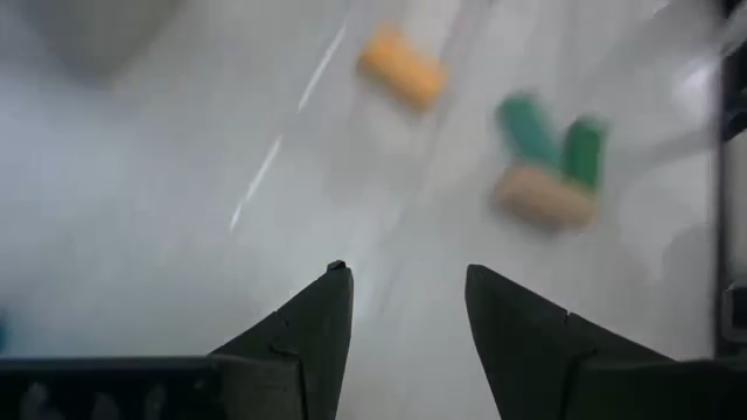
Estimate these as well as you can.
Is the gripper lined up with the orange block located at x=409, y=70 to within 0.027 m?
no
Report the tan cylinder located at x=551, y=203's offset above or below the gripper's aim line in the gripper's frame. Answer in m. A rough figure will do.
The gripper should go 0.03 m down.
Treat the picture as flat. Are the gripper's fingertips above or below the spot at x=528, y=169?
In the picture, the gripper's fingertips are below the spot at x=528, y=169.
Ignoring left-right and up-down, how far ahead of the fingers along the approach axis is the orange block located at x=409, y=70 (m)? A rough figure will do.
Estimated 0.21 m.
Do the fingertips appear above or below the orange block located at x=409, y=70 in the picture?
The fingertips appear below the orange block located at x=409, y=70 in the picture.
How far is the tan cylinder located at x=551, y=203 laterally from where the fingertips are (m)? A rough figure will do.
Looks like 0.12 m right.
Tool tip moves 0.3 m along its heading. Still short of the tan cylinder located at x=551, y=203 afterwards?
no
